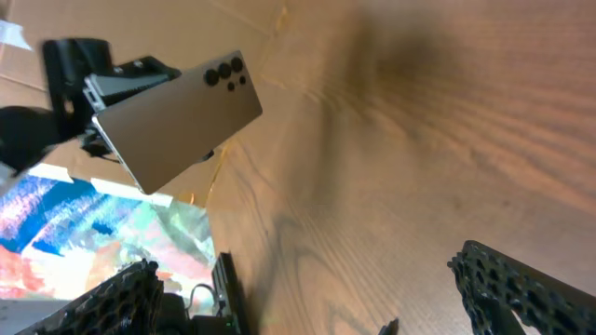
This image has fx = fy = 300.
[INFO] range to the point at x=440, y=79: 31 cm.
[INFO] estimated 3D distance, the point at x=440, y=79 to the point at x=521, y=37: 7 cm.
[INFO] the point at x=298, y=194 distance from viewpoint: 49 cm.
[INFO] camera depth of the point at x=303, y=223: 45 cm.
